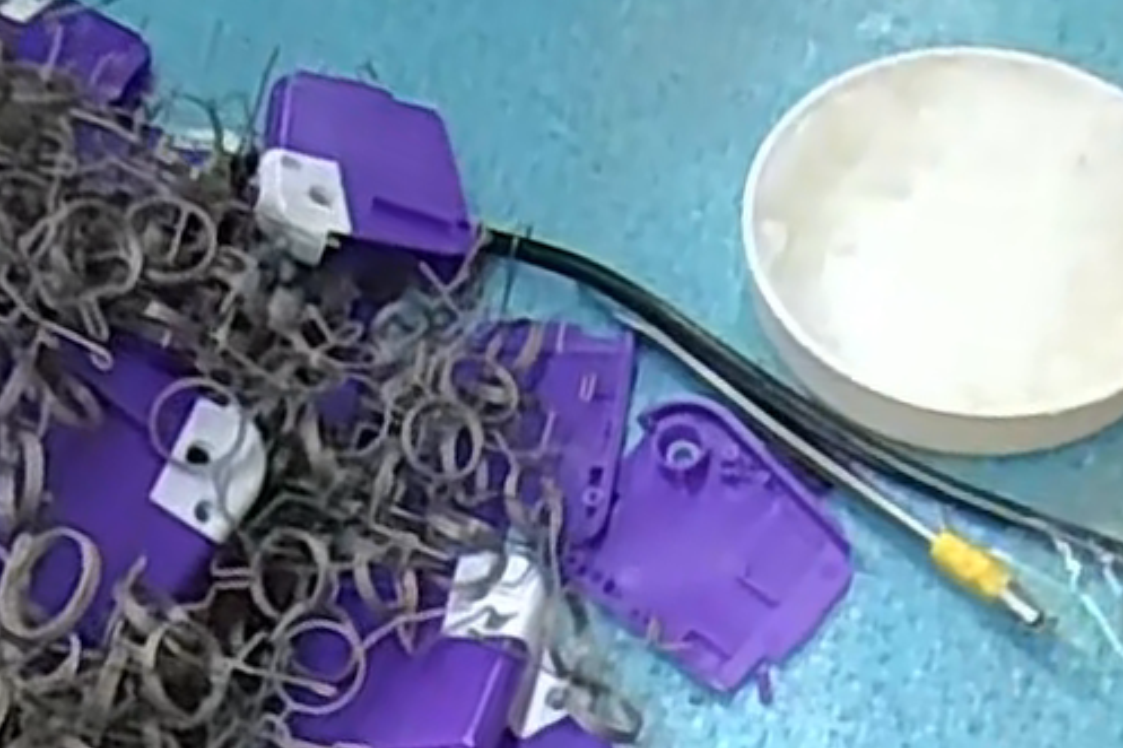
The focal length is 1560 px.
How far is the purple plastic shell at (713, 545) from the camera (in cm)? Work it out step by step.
Edges: (624, 450), (812, 640)
Physical size ≈ 6.0 cm
Apparent size = √((812 − 624)² + (640 − 450)²) = 267 px
Depth = focal length × physical size ÷ apparent size = 1560 × 6.0 ÷ 267 = 35.1 cm
